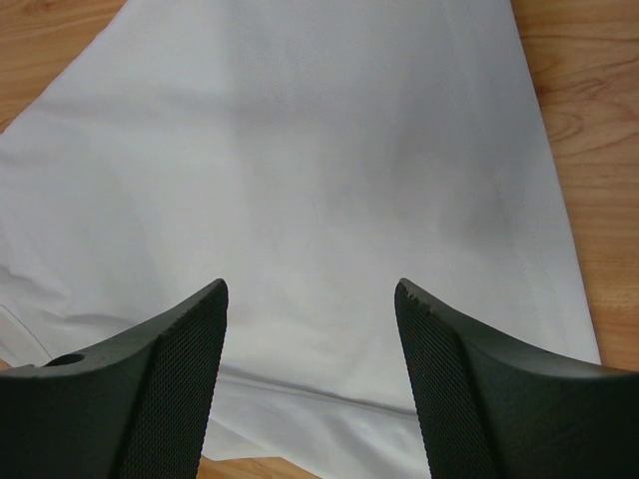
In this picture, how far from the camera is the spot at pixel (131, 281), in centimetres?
The camera is 28.3 cm from the spot at pixel (131, 281).
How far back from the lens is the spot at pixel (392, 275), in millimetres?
Approximately 190 mm.
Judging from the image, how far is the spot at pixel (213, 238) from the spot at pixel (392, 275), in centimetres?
Just about 10.7 cm.
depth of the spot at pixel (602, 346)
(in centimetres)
The spot at pixel (602, 346) sits about 16.4 cm away.
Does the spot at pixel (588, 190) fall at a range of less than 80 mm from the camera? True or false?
false
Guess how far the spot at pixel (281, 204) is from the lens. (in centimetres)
That's 19.8 cm.
